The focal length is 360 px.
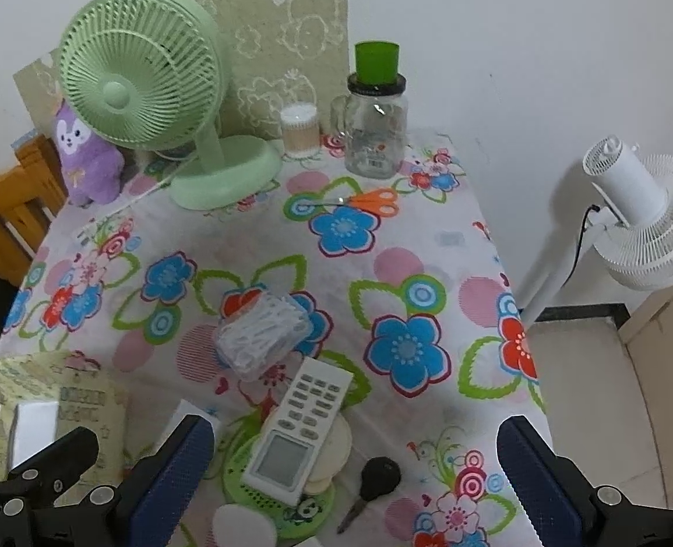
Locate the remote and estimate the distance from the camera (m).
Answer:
(299, 433), 0.247 m

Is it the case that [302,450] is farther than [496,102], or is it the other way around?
[496,102]

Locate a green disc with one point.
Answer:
(235, 470)

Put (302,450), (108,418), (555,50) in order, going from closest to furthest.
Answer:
(302,450), (108,418), (555,50)

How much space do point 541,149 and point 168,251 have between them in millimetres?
669

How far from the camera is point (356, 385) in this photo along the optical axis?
0.306 meters

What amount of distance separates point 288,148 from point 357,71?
181mm

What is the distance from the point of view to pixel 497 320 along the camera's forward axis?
1.112 feet

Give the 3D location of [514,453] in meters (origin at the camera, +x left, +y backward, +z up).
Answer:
(-0.055, -0.091, -0.055)

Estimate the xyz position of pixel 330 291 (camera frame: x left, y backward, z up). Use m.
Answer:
(0.006, -0.372, -0.019)

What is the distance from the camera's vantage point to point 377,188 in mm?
475

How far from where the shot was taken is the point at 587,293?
102.1cm

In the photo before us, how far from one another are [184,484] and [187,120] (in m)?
0.364

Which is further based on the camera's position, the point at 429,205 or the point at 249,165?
the point at 249,165

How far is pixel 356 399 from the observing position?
29.7 centimetres

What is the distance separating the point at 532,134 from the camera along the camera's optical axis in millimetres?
568

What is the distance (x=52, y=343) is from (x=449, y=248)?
20.23 inches

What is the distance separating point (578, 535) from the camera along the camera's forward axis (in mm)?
50

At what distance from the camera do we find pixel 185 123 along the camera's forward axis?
348mm
